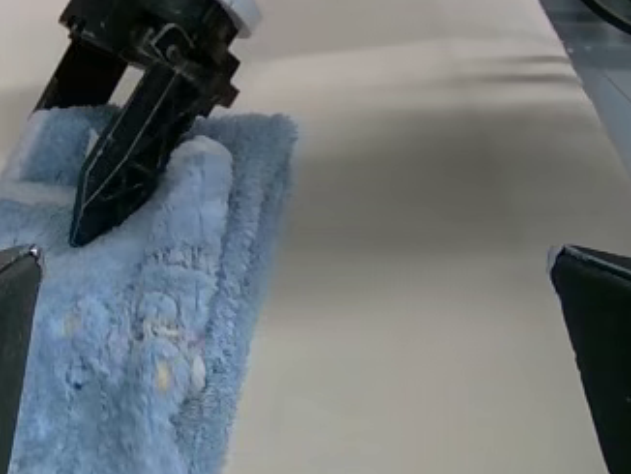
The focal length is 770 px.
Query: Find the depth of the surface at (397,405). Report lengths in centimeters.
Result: Approx. 23.6 centimeters.
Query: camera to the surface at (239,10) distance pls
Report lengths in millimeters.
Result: Approx. 282 millimeters.
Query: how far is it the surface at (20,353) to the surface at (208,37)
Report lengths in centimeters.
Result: Approx. 20.9 centimeters.
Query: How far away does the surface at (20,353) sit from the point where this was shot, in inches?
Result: Approx. 3.6 inches.
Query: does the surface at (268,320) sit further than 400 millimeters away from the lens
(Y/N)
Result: N.
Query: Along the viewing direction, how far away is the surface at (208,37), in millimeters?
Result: Approx. 281 millimeters.
